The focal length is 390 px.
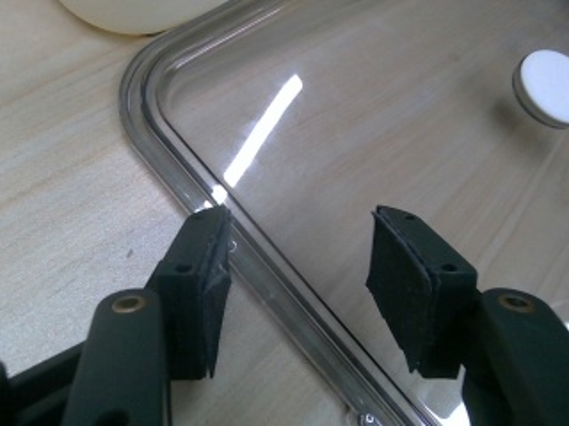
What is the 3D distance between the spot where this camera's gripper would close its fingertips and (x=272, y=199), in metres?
0.018

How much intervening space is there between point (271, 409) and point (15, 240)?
8.0cm

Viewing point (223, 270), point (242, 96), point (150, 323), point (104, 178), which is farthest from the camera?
point (242, 96)

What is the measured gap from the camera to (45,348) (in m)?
0.088

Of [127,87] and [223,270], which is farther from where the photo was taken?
[127,87]

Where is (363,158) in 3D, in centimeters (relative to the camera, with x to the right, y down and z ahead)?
(2.9, -2.0, 14.5)

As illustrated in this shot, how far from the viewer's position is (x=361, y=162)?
14.3 cm

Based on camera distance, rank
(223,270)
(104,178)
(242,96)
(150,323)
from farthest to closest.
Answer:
(242,96), (104,178), (223,270), (150,323)

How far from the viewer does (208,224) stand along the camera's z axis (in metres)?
0.086

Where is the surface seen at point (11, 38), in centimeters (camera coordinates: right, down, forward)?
(-8.7, -5.6, 11.6)

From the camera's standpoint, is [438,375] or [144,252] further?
[144,252]

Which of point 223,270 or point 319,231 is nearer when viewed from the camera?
point 223,270

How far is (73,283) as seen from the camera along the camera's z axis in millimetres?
96

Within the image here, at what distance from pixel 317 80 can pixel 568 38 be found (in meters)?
0.184

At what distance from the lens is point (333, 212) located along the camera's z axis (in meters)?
0.131

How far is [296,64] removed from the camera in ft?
0.500

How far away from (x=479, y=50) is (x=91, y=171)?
19.3 cm

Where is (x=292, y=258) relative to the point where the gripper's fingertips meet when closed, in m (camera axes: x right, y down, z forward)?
(-0.002, 0.008, 0.006)

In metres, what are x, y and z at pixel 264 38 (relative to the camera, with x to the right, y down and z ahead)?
(-0.008, -0.070, 0.152)

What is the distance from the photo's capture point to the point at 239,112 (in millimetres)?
134

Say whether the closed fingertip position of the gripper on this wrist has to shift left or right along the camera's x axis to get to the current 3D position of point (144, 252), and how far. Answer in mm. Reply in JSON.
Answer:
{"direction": "left", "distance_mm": 43}

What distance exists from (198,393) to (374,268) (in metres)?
0.054

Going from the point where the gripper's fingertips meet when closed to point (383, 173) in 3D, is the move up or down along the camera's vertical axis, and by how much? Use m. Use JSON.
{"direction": "up", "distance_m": 0.021}

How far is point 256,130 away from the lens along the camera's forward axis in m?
0.134

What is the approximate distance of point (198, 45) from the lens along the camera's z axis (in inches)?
5.49

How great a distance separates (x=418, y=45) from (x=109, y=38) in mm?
137
